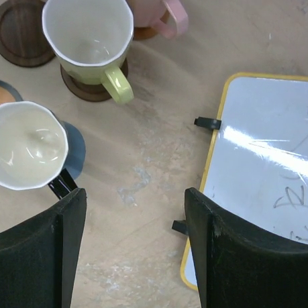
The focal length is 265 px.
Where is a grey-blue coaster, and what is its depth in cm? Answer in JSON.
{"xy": [74, 151], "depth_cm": 36.3}
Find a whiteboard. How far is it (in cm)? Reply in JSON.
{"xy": [280, 167], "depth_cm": 32.2}
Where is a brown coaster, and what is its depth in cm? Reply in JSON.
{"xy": [94, 89], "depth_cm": 35.4}
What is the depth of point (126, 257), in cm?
38.1
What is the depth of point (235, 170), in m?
0.344
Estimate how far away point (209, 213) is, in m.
0.102
